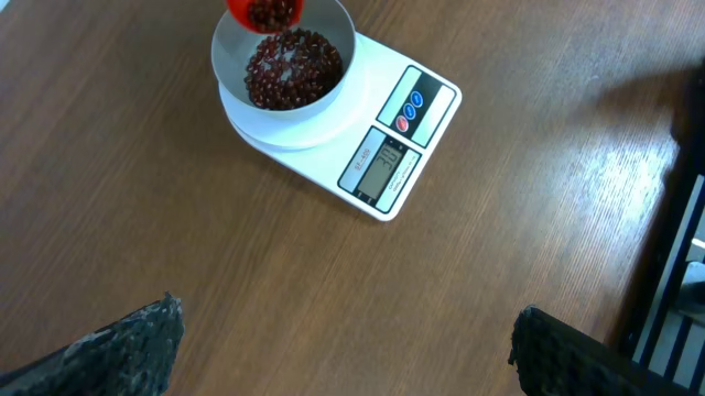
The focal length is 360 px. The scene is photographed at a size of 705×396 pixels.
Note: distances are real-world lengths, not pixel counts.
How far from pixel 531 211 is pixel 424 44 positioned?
0.671 ft

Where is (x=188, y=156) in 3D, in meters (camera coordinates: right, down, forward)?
(-0.170, -0.043, 0.370)

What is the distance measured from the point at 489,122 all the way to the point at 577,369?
321 mm

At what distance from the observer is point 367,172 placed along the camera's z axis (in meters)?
0.336

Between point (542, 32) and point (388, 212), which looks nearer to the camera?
point (388, 212)

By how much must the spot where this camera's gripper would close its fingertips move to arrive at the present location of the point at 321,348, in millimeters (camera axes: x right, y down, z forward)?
(-28, 104, 231)

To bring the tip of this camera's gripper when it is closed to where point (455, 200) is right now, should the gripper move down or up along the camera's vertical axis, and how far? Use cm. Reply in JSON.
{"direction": "up", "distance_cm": 3.1}

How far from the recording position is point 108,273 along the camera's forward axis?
351mm

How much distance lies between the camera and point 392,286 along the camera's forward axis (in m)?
0.333

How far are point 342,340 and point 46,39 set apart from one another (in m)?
0.473

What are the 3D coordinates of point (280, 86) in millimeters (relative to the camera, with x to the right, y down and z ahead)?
(-67, -103, 328)

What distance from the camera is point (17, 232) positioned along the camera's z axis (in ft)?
1.195

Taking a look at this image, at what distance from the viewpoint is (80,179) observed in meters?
0.372

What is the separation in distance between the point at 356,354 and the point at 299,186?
0.550 feet

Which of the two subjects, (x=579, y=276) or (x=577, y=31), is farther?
(x=577, y=31)

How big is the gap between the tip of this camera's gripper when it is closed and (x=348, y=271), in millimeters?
245

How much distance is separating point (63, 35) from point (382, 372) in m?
0.507

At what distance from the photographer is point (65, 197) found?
1.211 feet

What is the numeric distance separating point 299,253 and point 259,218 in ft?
0.175

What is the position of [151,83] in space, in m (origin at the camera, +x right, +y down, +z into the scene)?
(-0.222, -0.127, 0.390)

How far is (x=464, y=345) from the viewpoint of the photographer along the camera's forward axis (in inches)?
12.61

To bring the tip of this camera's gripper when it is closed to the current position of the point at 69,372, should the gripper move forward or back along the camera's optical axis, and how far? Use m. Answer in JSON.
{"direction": "back", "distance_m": 0.036}

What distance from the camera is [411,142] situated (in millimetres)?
342

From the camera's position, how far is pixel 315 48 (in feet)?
1.093

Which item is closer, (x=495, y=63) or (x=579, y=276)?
(x=579, y=276)
